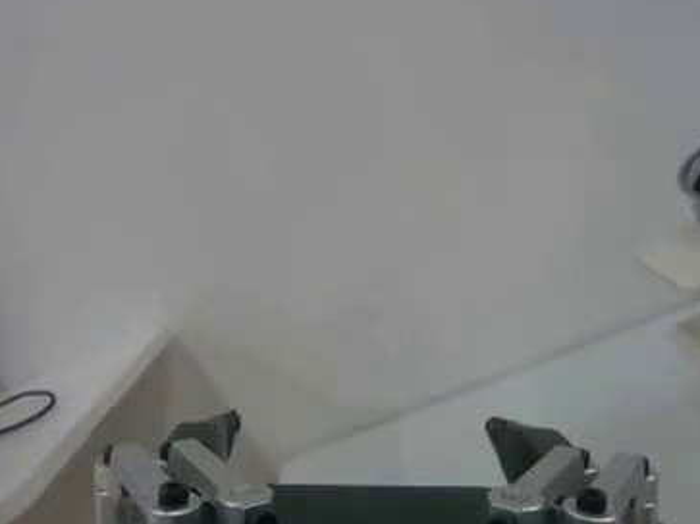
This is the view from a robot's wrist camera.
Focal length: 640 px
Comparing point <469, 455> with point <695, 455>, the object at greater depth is point <469, 455>.
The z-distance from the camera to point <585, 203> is 668 mm.
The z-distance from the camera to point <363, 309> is 704 mm.
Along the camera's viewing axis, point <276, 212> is 683 mm out.
